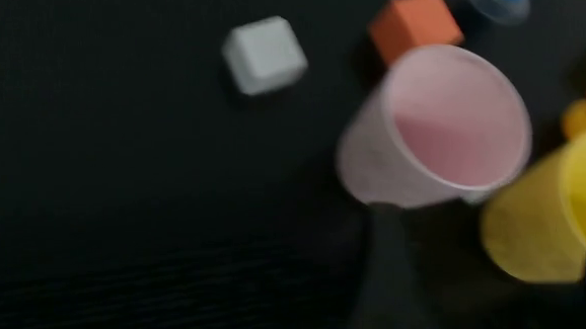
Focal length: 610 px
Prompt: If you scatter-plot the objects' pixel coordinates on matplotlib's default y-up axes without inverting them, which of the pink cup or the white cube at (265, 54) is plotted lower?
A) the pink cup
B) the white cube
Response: B

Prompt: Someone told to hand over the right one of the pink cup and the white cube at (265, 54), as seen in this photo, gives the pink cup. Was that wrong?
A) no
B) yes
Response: A

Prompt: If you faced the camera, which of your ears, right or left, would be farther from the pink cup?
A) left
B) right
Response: B

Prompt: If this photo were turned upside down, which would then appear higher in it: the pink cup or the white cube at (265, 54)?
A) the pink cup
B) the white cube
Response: A

